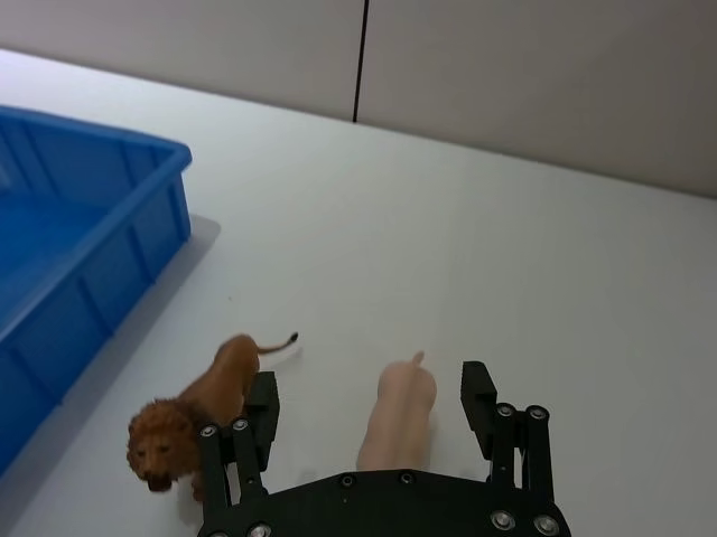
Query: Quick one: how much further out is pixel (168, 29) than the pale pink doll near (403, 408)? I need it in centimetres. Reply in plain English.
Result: The depth of pixel (168, 29) minus the depth of the pale pink doll near (403, 408) comes out to 28.5 centimeters.
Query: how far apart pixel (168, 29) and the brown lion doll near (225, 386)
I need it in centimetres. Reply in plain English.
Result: Measured in 3D, the distance from pixel (168, 29) to the brown lion doll near (225, 386) is 45.8 centimeters.
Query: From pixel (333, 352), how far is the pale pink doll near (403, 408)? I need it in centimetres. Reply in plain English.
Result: The segment joining pixel (333, 352) and the pale pink doll near (403, 408) has a length of 8.3 centimeters.
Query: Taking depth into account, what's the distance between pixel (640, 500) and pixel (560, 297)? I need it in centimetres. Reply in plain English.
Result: A straight line from pixel (640, 500) to pixel (560, 297) would be 14.5 centimeters long.
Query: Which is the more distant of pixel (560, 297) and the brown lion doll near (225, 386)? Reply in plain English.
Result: Of pixel (560, 297) and the brown lion doll near (225, 386), the one sitting further away is pixel (560, 297).
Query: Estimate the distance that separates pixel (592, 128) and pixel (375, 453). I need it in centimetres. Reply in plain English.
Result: The 3D distance between pixel (592, 128) and pixel (375, 453) comes to 41.7 centimeters.
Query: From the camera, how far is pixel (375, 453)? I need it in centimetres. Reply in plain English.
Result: Measured from the camera, pixel (375, 453) is 18.8 centimeters away.
